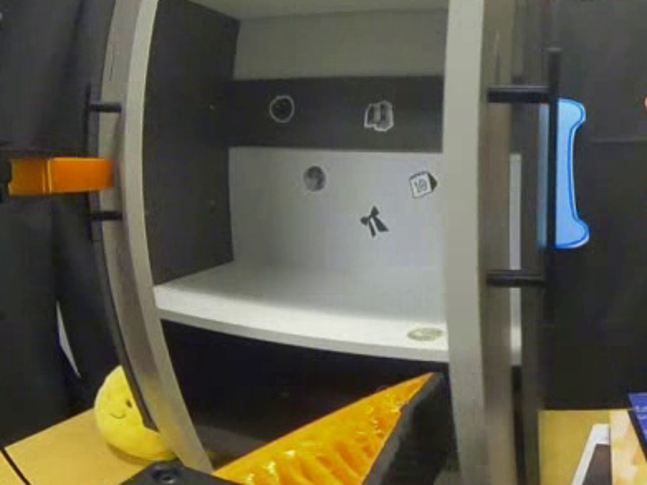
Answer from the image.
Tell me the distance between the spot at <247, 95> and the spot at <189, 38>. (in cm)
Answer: about 15.4 cm
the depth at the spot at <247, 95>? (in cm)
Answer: about 83.4 cm
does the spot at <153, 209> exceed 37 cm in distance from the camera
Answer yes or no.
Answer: yes
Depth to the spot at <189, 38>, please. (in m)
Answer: about 0.716 m
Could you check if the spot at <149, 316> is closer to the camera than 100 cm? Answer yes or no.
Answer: yes
